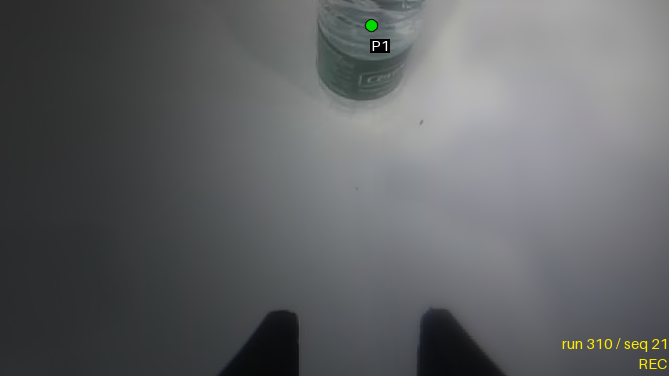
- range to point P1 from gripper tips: 22.7cm
